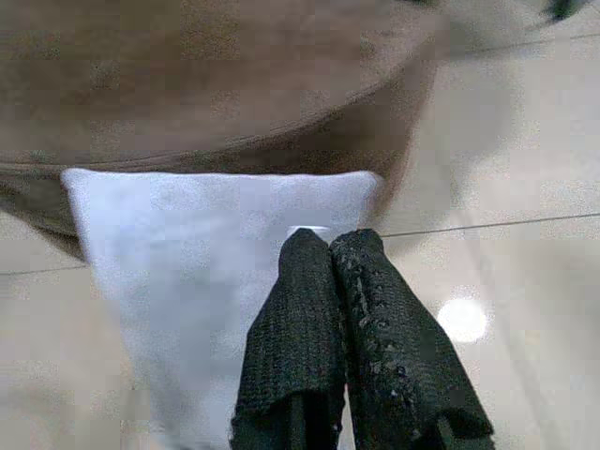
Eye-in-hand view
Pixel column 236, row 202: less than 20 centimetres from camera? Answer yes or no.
no
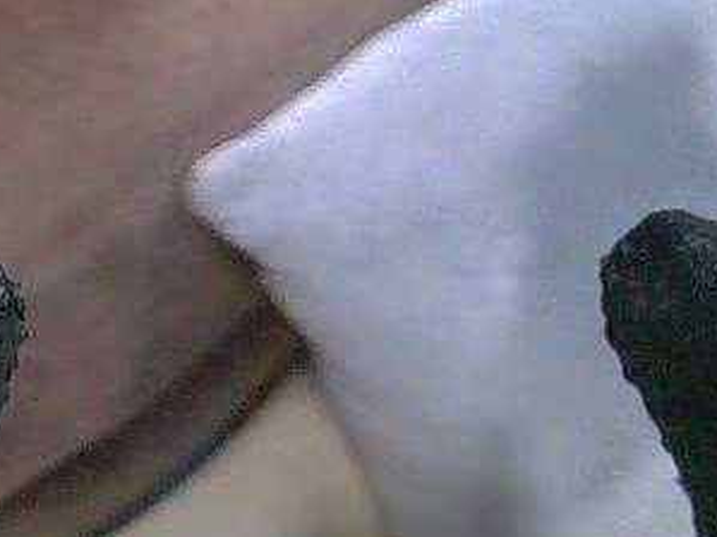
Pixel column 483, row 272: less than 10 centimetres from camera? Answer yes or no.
no
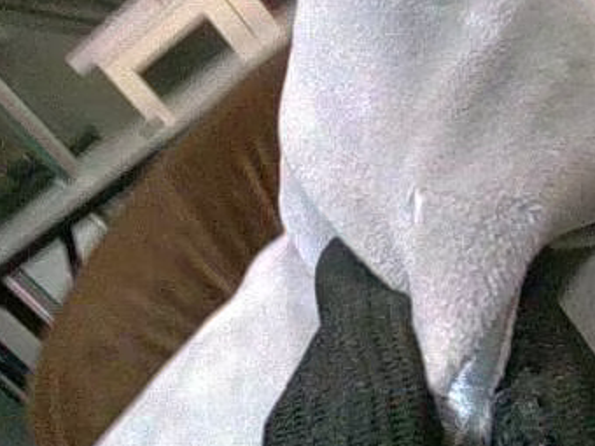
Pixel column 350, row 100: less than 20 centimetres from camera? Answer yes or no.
yes
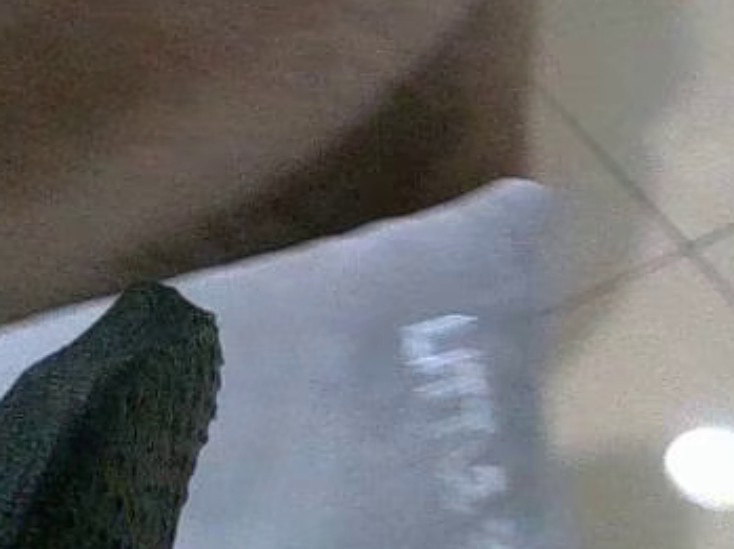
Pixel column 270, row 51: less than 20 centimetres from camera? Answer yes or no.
no
